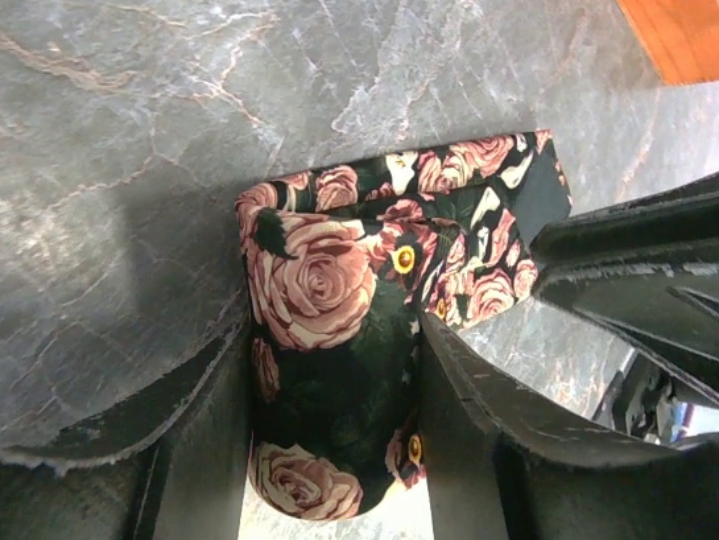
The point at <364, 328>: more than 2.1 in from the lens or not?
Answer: Yes.
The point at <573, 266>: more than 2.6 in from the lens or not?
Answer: Yes.
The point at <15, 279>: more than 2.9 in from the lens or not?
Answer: Yes.
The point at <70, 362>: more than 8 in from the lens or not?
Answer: No.
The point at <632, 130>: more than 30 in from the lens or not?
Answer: No.
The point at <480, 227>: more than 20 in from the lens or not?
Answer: No.
